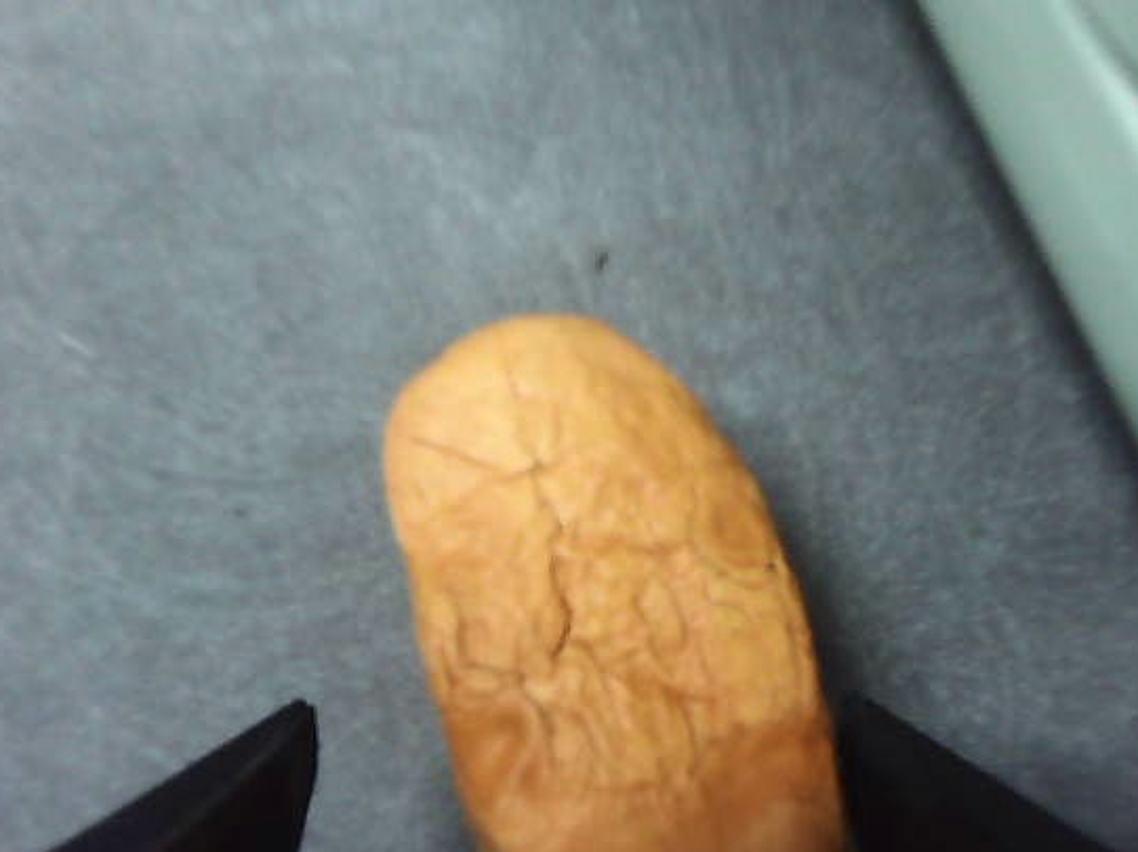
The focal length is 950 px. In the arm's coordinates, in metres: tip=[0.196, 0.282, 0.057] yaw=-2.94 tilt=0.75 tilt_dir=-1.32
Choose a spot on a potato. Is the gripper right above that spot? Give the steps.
Potato: pixel (613, 625)
Going straight down, the gripper lands at: (583, 729)
Error right in the picture ≈ 0.003 m
Error up in the picture ≈ 0.011 m
Picture right, in the arm's axes = (cos(yaw), sin(yaw)) = (cos(-2.94), sin(-2.94)) = (-0.980, -0.200)
Picture up, in the arm's axes = (-sin(yaw), cos(yaw)) = (0.200, -0.980)
Move = error right × picture right + error up × picture up = 0.003 × (-0.980, -0.200) + 0.011 × (0.200, -0.980) = (-0.001, -0.011) m
Target = tip + move = (0.196, 0.282) + (-0.001, -0.011) = (0.195, 0.271) m
Length of the move = √((-0.001)² + (-0.011)²) = 0.011 m
Lined up (within 0.02 m)? 0.011 < 0.02, so yes
